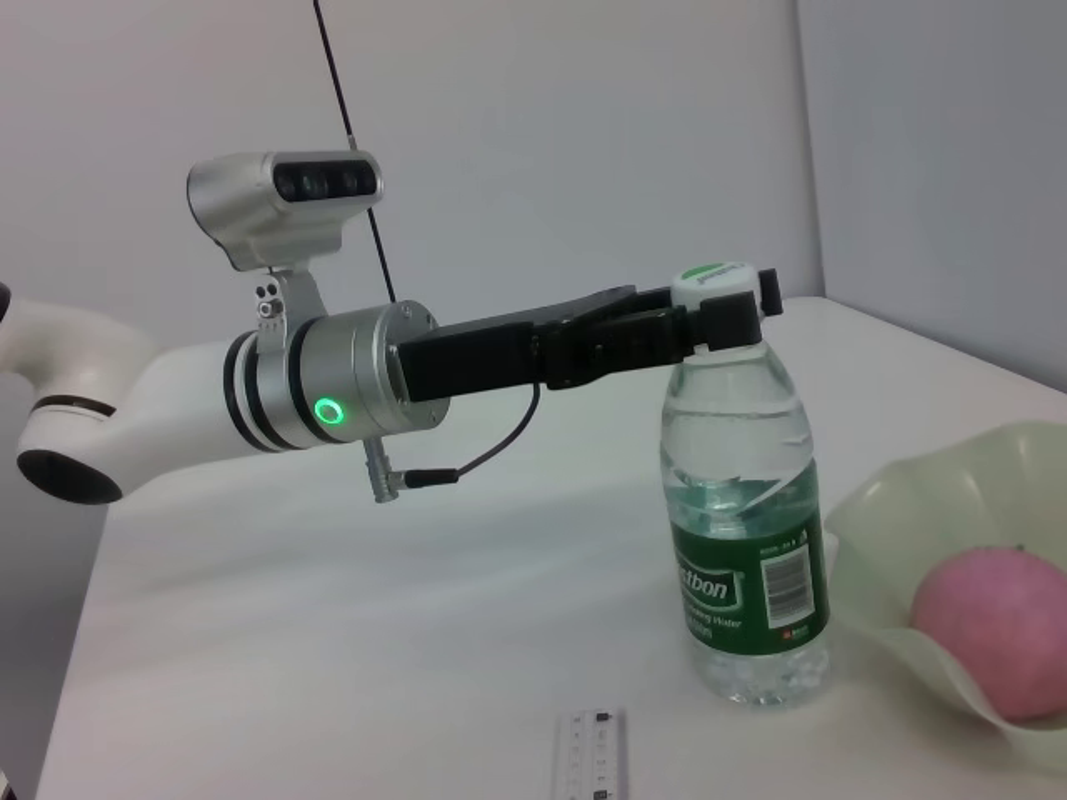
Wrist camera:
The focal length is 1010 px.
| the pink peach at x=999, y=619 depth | 35.9 centimetres |
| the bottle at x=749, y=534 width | 5.6 centimetres |
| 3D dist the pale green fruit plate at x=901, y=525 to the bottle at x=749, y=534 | 10.4 centimetres |
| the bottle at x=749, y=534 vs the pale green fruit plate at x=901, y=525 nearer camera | the bottle |
